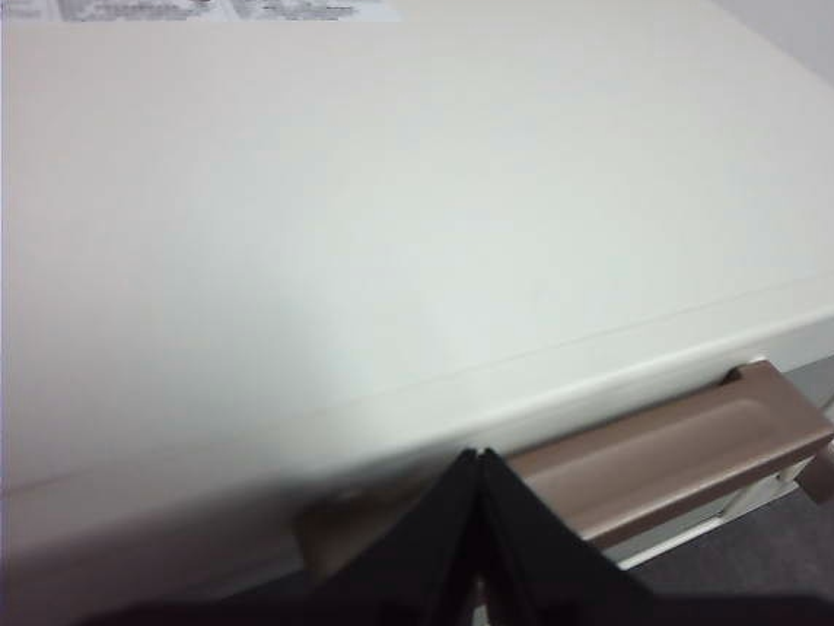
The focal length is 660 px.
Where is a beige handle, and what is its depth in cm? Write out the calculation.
Position in the image: (617, 479)
Endpoints: (657, 408), (696, 505)
Span in pixels = sqrt((696 - 657)**2 + (505 - 408)**2) = 105 px
Actual span ~ 2.5 cm
Distance from the camera = focal length * actual span / span in pixels = 660 * 2.5 / 105 = 15.7 cm
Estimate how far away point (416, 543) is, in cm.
9.2
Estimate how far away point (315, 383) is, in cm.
13.4
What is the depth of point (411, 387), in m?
0.138
